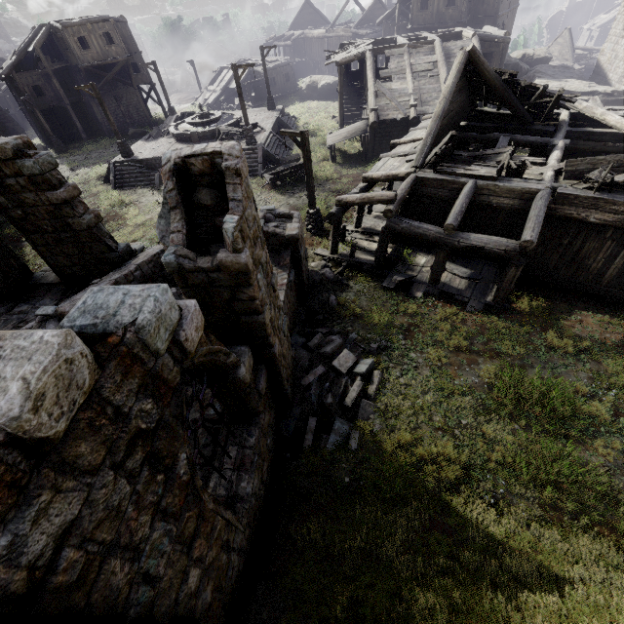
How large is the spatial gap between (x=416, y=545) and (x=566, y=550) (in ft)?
7.75

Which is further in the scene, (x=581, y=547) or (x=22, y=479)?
(x=581, y=547)

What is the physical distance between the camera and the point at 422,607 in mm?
4004

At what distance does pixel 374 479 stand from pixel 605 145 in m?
16.9

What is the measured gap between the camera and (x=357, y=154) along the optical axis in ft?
76.4

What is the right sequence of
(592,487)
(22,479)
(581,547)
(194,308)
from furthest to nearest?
(592,487) → (581,547) → (194,308) → (22,479)

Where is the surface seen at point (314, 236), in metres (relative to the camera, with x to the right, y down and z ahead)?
(0.13, -3.94, 16.25)

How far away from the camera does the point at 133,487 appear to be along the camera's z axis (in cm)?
261

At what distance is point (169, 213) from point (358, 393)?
20.0 ft

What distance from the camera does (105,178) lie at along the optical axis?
81.9 ft

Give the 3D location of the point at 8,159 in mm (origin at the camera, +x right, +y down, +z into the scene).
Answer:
(-8769, -4405, 9008)

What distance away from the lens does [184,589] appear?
332cm

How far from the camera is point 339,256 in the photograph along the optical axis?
1410 centimetres

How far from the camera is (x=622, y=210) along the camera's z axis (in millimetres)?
9445

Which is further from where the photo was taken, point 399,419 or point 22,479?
point 399,419

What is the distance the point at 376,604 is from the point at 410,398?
4.81 metres

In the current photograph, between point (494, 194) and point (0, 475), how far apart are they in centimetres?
1341

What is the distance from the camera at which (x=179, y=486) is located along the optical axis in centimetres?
330

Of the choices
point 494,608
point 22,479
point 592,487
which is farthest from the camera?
point 592,487

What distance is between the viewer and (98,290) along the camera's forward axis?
3.16 m

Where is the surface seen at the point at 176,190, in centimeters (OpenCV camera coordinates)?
(-211, -190, 487)

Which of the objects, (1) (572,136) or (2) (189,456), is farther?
(1) (572,136)

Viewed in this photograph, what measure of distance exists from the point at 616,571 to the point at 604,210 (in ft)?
31.9
